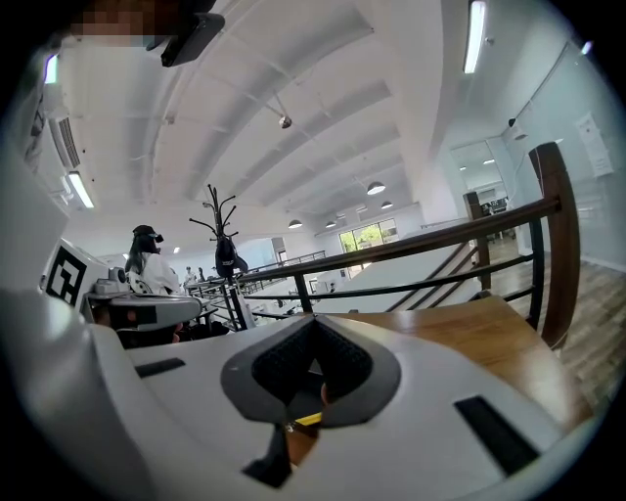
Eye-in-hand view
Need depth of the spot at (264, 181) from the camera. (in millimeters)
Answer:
It's roughly 4764 mm from the lens.
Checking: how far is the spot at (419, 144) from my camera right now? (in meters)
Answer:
2.295 m or so.
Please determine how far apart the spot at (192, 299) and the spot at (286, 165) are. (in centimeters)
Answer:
Just about 495.7 cm.
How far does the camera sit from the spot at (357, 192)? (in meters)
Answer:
It's about 6.499 m away.
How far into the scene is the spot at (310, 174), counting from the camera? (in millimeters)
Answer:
Roughly 5008 mm.
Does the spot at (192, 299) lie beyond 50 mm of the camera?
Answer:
Yes
